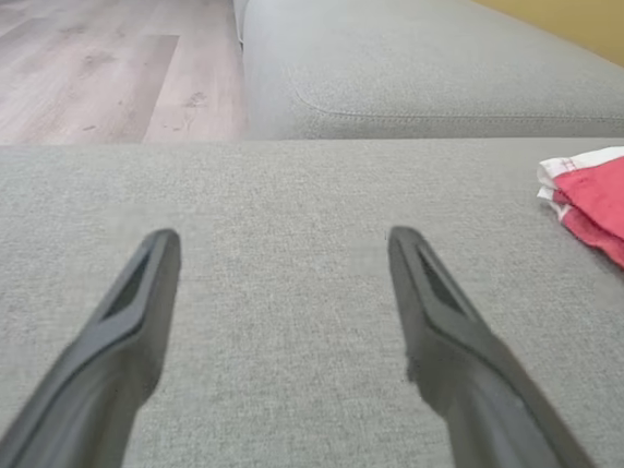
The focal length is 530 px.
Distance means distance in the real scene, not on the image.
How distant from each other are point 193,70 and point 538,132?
1.42 meters

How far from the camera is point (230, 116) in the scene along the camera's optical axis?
4.845ft

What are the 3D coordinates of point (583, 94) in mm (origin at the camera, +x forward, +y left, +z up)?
(694, -350, 181)

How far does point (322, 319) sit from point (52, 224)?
0.17 m

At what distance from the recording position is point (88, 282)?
253mm

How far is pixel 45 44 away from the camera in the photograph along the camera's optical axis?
199.3cm

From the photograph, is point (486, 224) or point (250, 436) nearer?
point (250, 436)

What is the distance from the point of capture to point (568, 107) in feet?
2.21

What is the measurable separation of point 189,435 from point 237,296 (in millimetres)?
74

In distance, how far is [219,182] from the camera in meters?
0.35

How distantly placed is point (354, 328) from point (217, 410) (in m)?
0.07

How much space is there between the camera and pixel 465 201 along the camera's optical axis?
0.34 metres

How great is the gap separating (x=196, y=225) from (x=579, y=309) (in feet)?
0.66

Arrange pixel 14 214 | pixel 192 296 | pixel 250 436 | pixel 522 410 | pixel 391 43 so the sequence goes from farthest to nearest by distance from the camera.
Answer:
pixel 391 43
pixel 14 214
pixel 192 296
pixel 250 436
pixel 522 410

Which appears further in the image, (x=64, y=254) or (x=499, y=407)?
(x=64, y=254)

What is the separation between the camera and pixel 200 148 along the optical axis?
1.334 ft

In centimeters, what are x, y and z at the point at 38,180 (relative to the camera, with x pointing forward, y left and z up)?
(34.4, 18.2, 3.6)

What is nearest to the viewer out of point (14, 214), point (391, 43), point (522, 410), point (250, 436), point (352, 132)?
point (522, 410)

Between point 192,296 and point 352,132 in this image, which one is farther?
point 352,132

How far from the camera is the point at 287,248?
28.5 cm

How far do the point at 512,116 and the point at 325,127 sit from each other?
0.23m

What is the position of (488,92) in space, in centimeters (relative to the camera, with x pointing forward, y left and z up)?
(66.8, -22.0, 17.8)

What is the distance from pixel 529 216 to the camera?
32.8 cm
